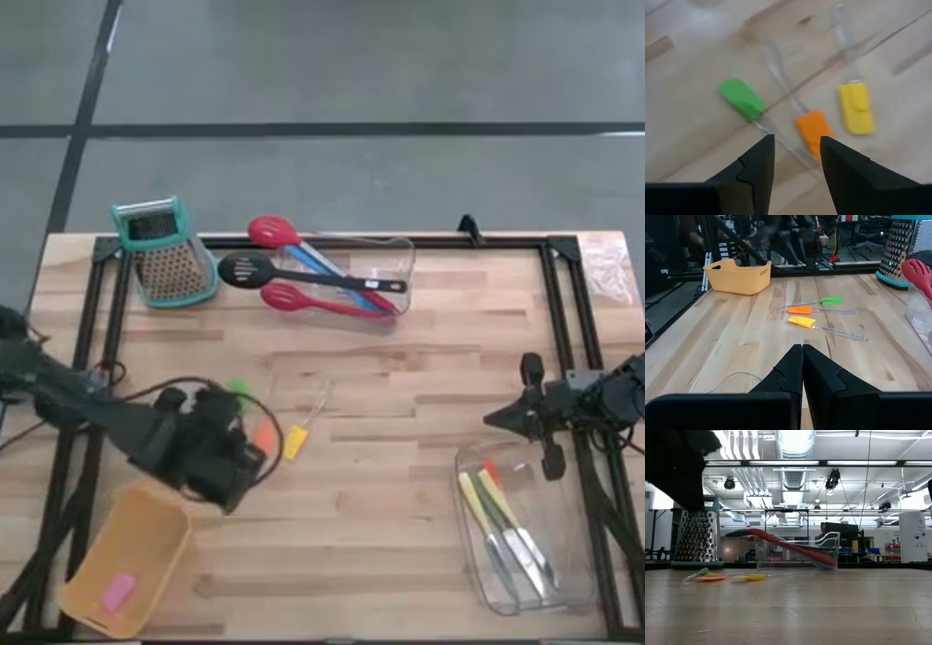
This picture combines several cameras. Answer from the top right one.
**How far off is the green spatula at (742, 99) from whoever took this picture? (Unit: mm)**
253 mm

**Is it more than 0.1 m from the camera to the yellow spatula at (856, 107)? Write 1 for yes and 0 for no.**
1

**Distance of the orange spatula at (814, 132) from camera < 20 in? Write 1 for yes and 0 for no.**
1

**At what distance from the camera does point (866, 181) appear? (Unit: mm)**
61 mm

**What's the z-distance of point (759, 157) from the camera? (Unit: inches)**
3.0 in

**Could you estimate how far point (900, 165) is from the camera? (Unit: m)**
0.247 m

